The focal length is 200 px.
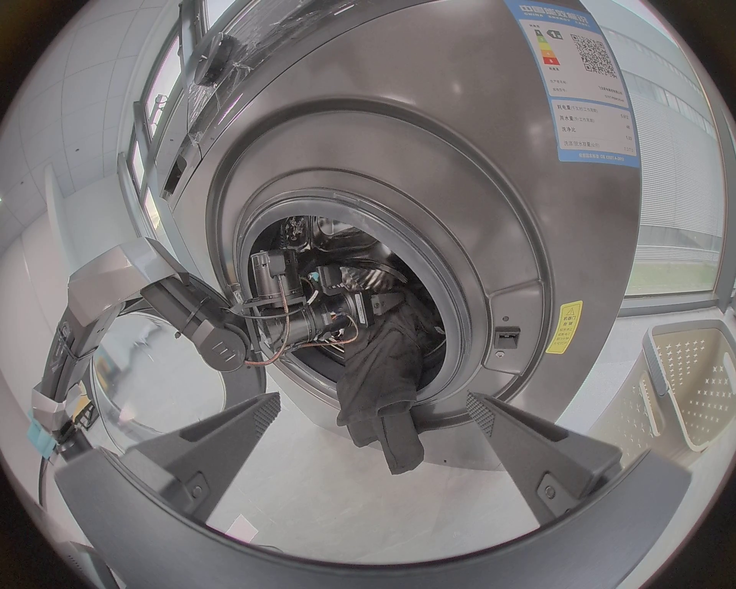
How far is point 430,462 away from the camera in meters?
0.397

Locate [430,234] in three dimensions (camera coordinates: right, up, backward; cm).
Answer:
(4.4, 4.2, -13.5)

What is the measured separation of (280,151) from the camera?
13.5 cm

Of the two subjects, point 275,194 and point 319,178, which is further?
point 275,194

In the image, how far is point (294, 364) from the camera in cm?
35.8

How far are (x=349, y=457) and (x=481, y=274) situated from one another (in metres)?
0.605

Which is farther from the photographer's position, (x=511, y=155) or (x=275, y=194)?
(x=275, y=194)

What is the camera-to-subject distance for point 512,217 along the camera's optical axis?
3.99 inches

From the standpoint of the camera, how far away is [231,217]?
0.206m

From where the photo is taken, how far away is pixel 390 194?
12.9 centimetres

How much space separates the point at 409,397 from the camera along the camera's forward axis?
23.4cm

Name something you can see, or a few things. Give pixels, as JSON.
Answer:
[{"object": "garment", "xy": [378, 376]}]

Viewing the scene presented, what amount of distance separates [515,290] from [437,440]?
321mm

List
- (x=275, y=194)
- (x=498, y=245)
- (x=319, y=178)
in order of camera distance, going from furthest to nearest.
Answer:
(x=275, y=194) > (x=319, y=178) > (x=498, y=245)

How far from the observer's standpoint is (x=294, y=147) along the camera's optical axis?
0.130 m

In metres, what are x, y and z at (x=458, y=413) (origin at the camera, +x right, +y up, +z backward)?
(0.123, -0.164, -0.236)

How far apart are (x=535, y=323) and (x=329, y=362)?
33.2cm

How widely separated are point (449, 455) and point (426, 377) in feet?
0.837
